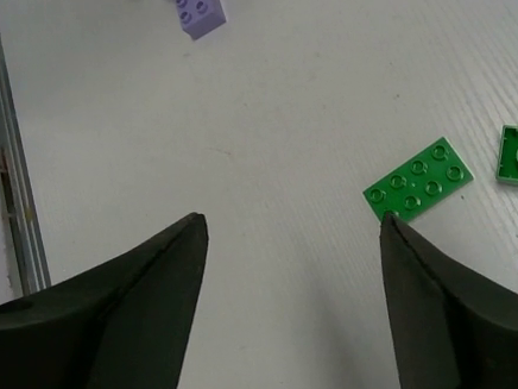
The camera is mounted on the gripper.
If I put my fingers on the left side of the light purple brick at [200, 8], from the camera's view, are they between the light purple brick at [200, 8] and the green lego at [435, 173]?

No.

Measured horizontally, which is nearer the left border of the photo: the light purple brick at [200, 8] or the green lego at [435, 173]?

The light purple brick.

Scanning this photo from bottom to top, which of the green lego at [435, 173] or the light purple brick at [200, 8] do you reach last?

The light purple brick.

